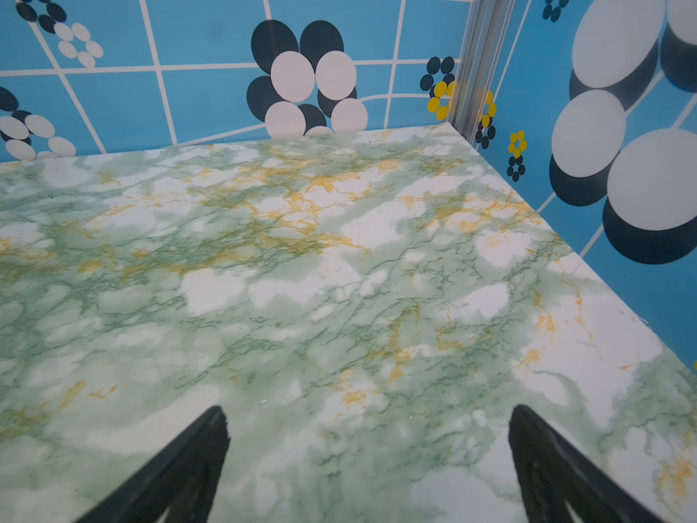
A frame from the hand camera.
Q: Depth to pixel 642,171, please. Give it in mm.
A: Pixel 642,171 sits about 250 mm away.
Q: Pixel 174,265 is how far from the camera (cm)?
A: That's 23.9 cm.
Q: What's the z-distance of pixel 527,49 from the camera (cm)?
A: It's about 34.5 cm away.
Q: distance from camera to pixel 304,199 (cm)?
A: Approximately 29.7 cm.
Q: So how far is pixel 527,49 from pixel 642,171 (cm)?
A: Looks like 19.9 cm.
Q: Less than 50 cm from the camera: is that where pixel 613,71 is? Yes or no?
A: yes
